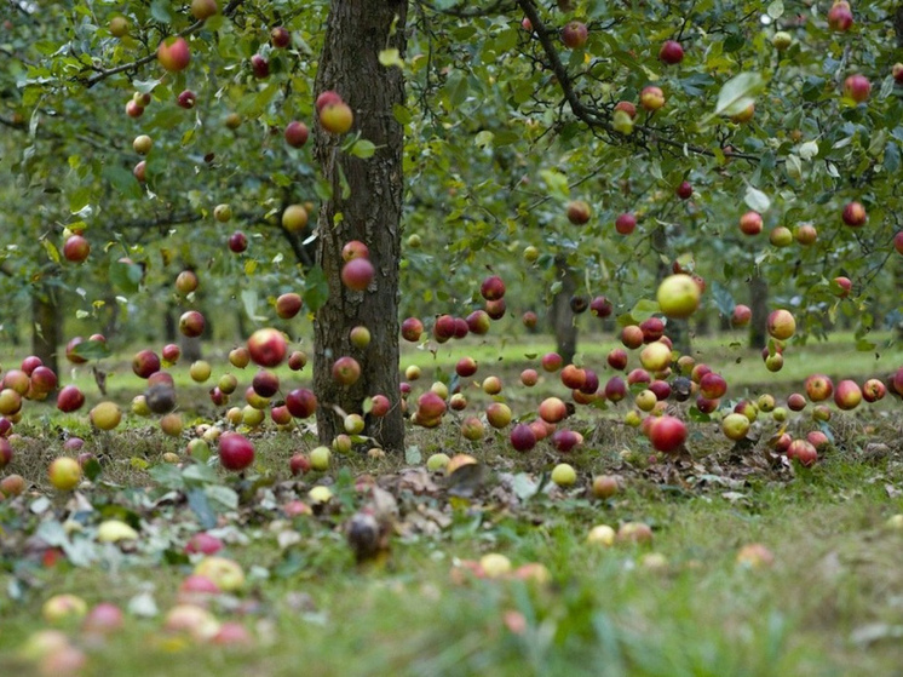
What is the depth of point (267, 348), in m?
3.449
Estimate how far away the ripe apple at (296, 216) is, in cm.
357.8
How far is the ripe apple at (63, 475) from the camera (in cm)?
337.1
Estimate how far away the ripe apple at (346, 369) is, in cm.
381.6
